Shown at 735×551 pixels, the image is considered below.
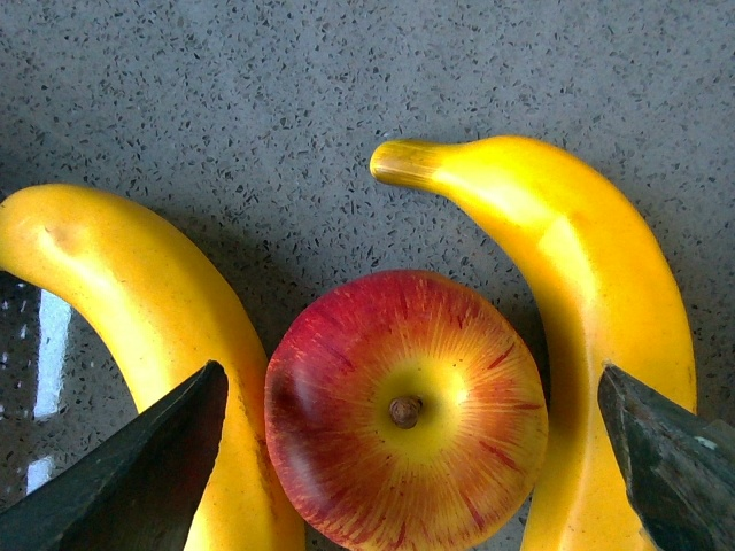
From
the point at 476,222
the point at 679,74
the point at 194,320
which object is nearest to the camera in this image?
the point at 194,320

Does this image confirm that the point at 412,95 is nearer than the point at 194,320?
No

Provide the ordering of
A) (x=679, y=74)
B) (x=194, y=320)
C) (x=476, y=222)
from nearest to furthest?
(x=194, y=320), (x=476, y=222), (x=679, y=74)

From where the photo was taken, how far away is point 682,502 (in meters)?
0.075

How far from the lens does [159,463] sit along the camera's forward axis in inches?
2.89

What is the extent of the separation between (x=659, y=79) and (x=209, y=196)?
0.604ft

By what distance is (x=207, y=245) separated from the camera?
0.554 ft

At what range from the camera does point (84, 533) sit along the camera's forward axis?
58 millimetres

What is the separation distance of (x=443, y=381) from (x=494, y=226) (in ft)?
0.226

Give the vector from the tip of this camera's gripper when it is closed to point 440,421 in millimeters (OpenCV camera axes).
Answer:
(8, 10, 2)

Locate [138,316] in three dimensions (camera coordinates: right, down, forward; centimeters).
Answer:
(-6.4, 1.0, 12.8)

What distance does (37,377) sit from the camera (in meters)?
0.161

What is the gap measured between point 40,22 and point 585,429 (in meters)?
0.248

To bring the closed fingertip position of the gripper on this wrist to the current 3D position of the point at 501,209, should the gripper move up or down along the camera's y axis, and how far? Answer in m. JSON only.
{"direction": "up", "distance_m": 0.045}

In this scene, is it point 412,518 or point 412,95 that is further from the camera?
point 412,95

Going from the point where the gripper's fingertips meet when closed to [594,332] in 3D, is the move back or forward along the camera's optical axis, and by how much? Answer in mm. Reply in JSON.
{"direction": "forward", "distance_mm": 33}

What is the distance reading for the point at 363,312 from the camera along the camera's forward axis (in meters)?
0.105

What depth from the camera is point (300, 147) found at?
17.5 cm

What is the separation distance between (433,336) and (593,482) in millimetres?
70

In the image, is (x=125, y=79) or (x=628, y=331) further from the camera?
(x=125, y=79)

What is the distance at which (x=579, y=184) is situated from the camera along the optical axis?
0.465 feet

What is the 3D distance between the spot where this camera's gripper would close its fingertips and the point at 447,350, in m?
0.011

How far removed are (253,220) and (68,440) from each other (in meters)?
0.100

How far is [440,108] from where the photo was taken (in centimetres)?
17.9

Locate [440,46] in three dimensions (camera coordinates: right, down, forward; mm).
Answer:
(29, -94, 183)

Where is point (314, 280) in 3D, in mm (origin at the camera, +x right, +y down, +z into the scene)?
(-19, 0, 168)
